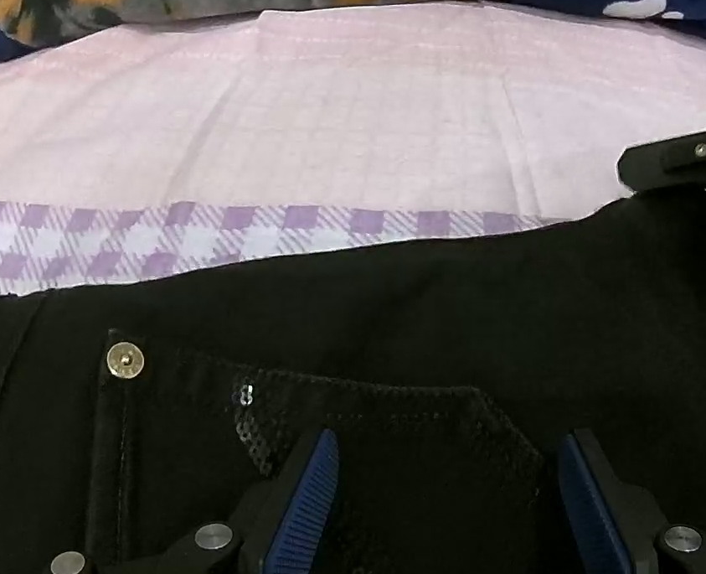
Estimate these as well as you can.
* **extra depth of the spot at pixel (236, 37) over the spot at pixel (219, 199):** 0.09 m.
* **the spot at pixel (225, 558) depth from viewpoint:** 0.07 m.
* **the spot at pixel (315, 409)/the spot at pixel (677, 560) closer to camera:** The spot at pixel (677, 560).
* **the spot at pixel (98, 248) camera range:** 0.19 m.
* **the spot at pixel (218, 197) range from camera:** 0.21 m.
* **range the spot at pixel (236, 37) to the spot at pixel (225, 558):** 0.31 m.
